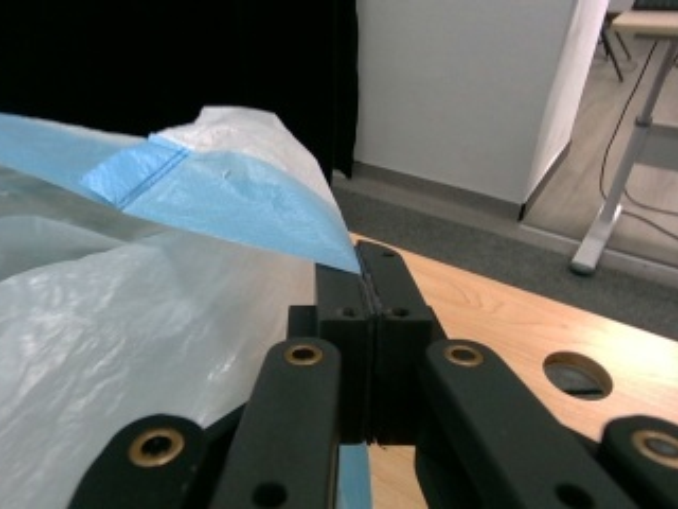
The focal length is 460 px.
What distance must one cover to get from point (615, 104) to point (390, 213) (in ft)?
6.23

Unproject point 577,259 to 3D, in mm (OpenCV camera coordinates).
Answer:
(750, 16, 1491)

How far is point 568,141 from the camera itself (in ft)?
7.09

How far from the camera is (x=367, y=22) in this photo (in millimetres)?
1673

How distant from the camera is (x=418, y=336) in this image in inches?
3.06

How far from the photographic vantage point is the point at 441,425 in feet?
0.21

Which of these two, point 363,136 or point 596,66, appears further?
point 596,66

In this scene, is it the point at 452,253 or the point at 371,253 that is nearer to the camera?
the point at 371,253

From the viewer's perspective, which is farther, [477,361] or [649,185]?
[649,185]

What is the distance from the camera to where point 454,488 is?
63 millimetres

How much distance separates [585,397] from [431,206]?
1.52m

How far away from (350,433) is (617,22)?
54.53 inches

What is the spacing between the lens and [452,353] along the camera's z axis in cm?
7.2

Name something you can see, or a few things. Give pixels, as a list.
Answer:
- blue band [217,196]

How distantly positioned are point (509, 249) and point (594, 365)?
1.28 m

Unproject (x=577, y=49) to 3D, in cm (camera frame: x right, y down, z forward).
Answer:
(82.1, -70.7, 162.6)

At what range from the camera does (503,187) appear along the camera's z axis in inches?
68.35

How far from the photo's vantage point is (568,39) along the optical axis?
4.715 feet
